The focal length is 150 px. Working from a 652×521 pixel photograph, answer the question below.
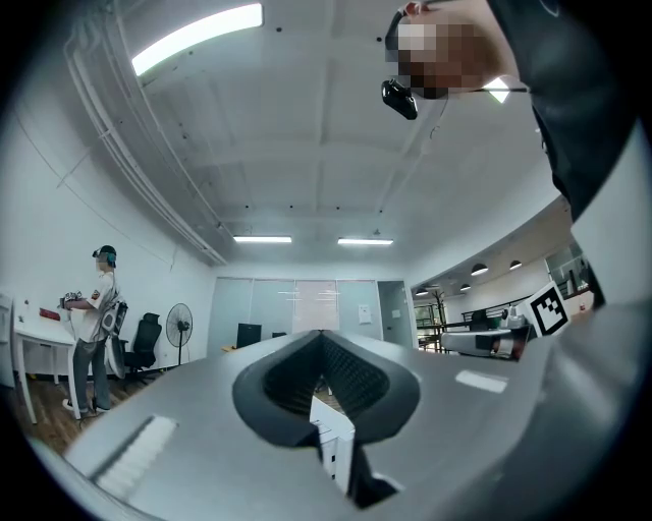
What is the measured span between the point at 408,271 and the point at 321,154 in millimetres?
3966

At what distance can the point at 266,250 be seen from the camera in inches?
166.15

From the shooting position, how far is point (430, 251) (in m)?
3.556

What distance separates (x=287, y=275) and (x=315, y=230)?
142.5 cm

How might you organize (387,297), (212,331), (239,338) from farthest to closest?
(387,297) → (212,331) → (239,338)

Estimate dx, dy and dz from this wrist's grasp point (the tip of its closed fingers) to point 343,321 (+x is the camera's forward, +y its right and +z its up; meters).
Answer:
(3.523, 0.482, -1.510)

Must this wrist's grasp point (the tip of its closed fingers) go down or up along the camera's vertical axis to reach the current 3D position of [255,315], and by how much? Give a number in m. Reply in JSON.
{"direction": "down", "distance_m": 1.360}

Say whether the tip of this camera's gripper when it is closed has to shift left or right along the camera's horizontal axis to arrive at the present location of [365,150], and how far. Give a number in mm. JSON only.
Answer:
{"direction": "right", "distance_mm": 703}

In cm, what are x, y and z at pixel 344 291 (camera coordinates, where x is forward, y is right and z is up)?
(397.1, 54.7, -87.9)

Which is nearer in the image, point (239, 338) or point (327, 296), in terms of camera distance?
point (239, 338)

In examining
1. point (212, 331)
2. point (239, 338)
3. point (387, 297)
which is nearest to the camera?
point (239, 338)

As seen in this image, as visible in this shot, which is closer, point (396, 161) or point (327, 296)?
point (396, 161)

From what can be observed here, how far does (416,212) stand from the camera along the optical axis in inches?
141.34

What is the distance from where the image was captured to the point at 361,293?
4002 mm

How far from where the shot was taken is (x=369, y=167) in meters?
2.586

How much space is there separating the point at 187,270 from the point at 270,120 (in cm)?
342.7

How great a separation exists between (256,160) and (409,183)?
306.4cm

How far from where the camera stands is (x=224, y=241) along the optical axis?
409.9 cm

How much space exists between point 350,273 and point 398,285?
1.656 m

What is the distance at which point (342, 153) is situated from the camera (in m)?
2.338

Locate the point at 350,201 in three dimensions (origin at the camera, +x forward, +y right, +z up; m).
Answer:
(3.367, 0.616, 1.300)

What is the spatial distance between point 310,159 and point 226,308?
389.8cm

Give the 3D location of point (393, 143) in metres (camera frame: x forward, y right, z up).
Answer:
(2.146, 1.200, 1.981)

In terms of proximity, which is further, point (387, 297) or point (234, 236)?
point (387, 297)

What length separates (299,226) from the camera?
12.935 ft

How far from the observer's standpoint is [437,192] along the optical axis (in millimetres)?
2963

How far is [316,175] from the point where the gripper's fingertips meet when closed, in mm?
3102
